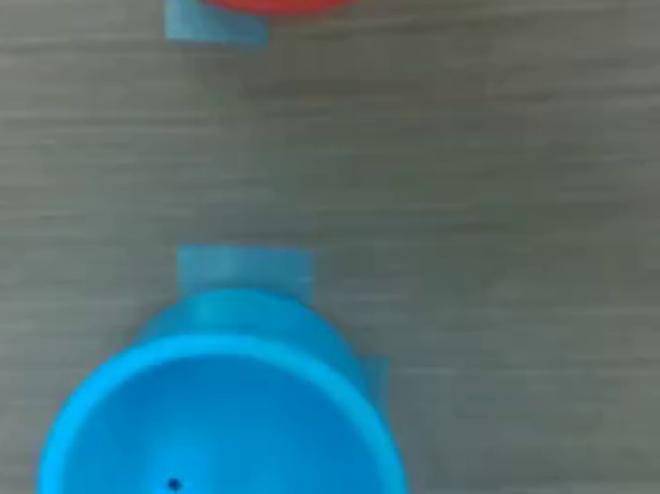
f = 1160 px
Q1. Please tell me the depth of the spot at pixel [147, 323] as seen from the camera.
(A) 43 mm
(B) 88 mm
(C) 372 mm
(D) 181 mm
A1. C

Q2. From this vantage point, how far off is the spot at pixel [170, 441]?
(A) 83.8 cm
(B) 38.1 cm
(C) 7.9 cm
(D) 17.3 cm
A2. B

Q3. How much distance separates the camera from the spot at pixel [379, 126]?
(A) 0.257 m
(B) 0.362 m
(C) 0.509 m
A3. B

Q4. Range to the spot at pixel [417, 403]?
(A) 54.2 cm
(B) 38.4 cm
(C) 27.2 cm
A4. B

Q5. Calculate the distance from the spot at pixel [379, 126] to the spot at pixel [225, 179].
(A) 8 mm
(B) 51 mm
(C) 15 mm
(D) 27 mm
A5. B

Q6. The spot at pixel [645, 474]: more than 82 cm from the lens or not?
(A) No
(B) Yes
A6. A

